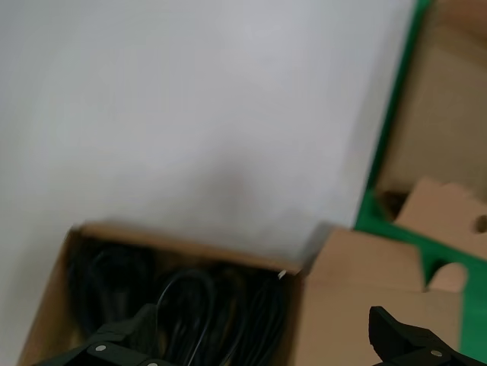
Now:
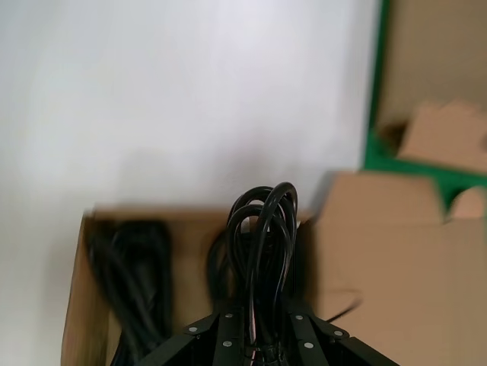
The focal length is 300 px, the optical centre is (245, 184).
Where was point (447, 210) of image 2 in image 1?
[428, 279]
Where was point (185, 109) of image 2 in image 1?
[194, 136]
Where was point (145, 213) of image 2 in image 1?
[135, 238]
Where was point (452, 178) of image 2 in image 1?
[436, 250]
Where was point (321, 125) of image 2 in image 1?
[323, 176]
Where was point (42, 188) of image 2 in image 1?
[29, 190]
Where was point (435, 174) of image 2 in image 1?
[422, 243]
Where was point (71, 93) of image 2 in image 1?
[82, 98]
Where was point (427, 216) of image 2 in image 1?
[409, 283]
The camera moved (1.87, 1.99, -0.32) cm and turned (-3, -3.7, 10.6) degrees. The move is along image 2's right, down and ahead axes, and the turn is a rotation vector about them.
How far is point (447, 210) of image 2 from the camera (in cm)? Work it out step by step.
In image 1: (428, 279)
Lens distortion: small
Corrected for the turn = (428, 279) rotated by (3, 3.7, -10.6) degrees = (467, 228)
Disparity in x = 467 - 447 = 20 px
Pixels from centre = 467 - 245 = 222 px
Depth = (focal length * move right - pixels from centre * move ahead) / disparity = (300 * 1.87 - 222 * (-0.32)) / 20 = (561 - (-71.04)) / 20 = 632.04 / 20 = 31.6 cm
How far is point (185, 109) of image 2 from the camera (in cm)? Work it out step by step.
In image 1: (194, 136)
Lens distortion: small
Corrected for the turn = (194, 136) rotated by (3, 3.7, -10.6) degrees = (204, 129)
Disparity in y = 129 - 109 = 20 px
Pixels from centre = 129 - 184 = -55 px
Depth = (focal length * move down - pixels from centre * move ahead) / disparity = (300 * 1.99 - (-55) * (-0.32)) / 20 = (597 - 17.6) / 20 = 579.4 / 20 = 29.0 cm
